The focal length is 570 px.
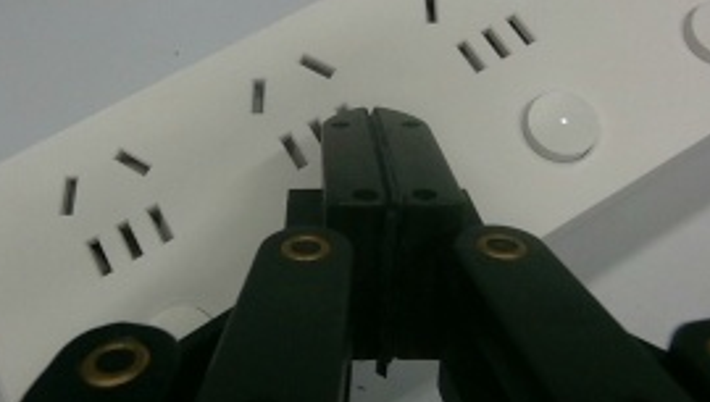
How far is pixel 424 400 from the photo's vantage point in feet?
0.427

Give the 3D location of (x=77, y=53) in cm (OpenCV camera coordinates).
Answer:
(-7.7, -4.1, 15.4)

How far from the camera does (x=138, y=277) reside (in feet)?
0.343

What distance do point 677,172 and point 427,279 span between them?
0.097 metres

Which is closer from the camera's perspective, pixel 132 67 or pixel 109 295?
pixel 109 295

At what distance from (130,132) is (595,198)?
0.093 metres

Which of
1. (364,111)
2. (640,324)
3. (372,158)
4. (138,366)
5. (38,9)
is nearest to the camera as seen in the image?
(138,366)

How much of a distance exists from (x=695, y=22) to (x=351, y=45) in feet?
0.237

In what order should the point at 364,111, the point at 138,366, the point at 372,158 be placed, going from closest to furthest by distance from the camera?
the point at 138,366 → the point at 372,158 → the point at 364,111

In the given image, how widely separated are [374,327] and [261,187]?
0.039 metres

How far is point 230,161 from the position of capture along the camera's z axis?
112mm

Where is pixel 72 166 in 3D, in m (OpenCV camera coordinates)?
(-0.056, -0.007, 0.111)

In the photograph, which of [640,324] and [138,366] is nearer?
[138,366]

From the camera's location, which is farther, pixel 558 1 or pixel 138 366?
pixel 558 1

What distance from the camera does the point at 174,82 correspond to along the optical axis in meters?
0.117

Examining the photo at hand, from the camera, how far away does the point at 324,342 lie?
2.40 inches

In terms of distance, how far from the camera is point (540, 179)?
0.367 ft

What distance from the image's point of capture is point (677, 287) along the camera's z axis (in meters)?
0.139

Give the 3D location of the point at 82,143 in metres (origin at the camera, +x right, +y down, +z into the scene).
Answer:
(-0.055, -0.012, 0.112)

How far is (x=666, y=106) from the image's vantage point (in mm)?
117

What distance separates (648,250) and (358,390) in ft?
0.254

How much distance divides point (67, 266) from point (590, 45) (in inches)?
4.48

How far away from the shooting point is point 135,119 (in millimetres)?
114
